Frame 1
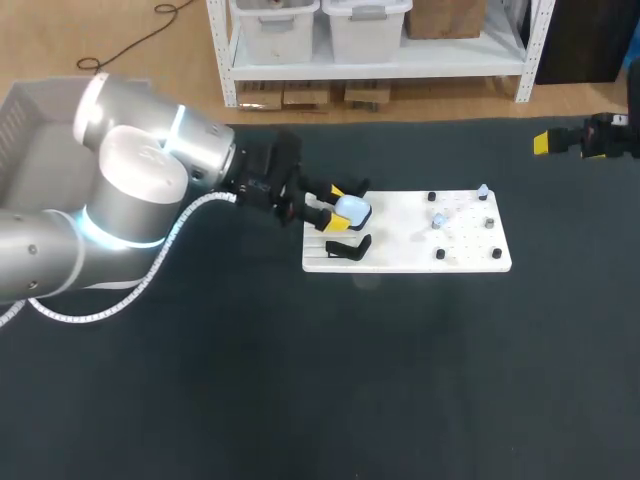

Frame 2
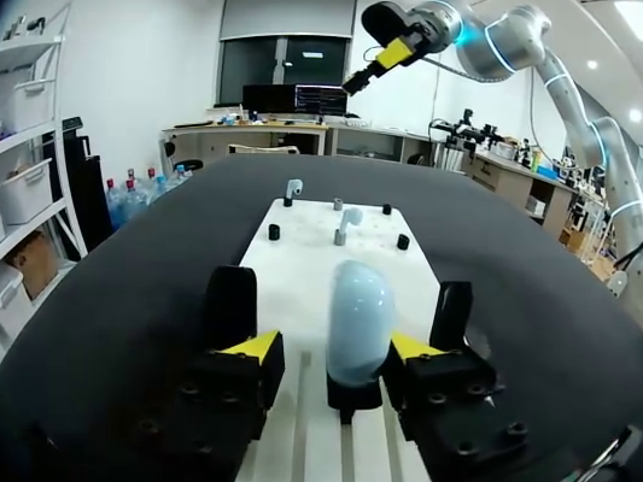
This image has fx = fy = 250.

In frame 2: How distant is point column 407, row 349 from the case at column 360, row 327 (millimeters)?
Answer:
22 mm
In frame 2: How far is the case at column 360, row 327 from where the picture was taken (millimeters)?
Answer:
83 mm
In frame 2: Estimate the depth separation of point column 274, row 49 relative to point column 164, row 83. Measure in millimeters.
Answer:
461 mm
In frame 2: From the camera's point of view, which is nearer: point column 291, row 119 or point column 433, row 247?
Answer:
point column 433, row 247
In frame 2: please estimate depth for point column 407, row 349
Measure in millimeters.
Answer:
86 mm
